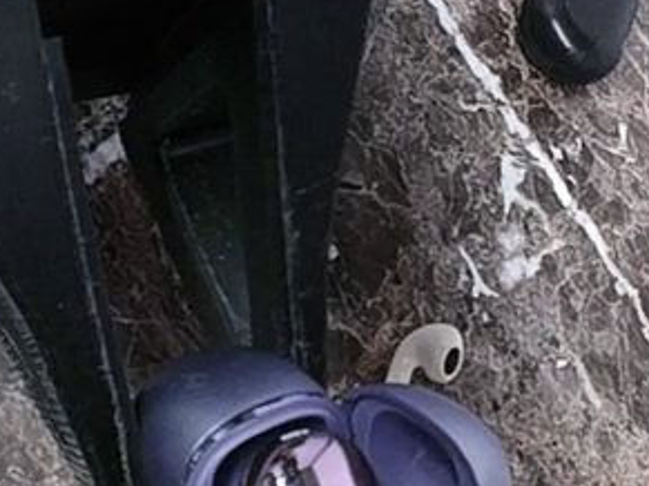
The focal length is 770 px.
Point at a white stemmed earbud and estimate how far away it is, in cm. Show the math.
Pixel: (431, 351)
Edges: (395, 354), (462, 354)
Apparent size = 462 - 395 = 67 px
Actual size: about 1.8 cm
Depth = focal length * actual size / apparent size = 770 * 1.8 / 67 = 20.7 cm
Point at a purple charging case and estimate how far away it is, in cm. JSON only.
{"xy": [217, 411], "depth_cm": 9.3}
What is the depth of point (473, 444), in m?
0.093
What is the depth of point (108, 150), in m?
0.198
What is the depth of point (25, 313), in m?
0.088
